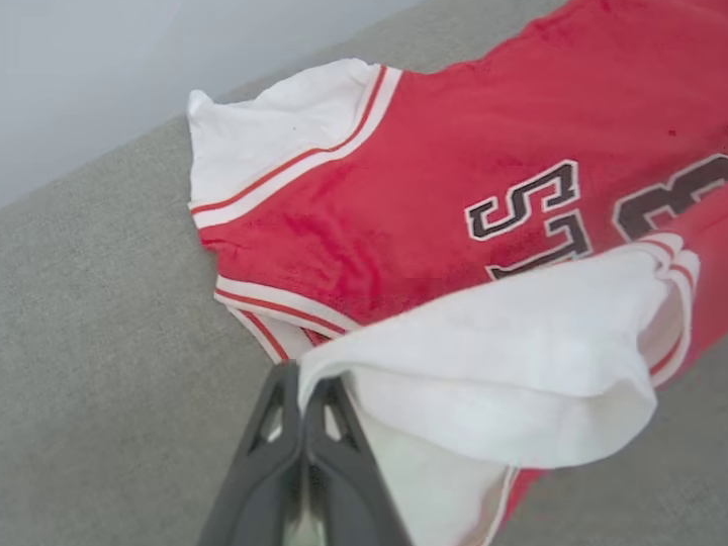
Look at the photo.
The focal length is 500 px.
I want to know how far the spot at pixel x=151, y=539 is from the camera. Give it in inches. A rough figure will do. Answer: 9 inches
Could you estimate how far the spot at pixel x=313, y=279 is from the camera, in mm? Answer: 285 millimetres
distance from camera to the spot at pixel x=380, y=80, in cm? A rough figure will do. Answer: 35 centimetres
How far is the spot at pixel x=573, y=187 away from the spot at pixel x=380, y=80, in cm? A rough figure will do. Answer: 15 centimetres
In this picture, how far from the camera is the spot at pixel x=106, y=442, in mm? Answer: 257 millimetres
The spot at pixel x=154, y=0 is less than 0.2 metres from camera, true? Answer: nope
